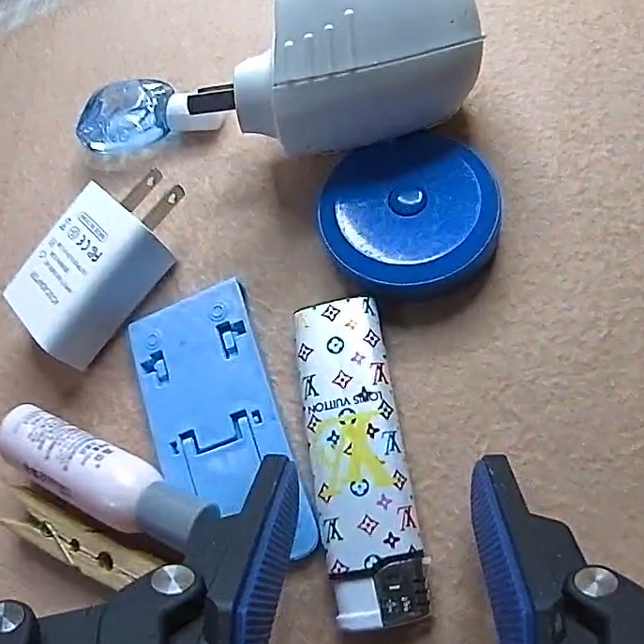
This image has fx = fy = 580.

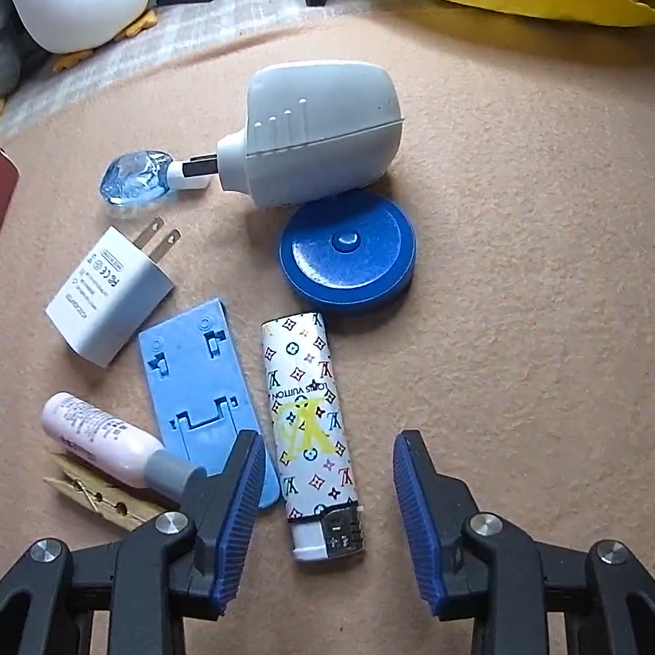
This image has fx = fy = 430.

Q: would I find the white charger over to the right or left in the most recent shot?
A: Left
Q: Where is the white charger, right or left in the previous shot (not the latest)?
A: Left
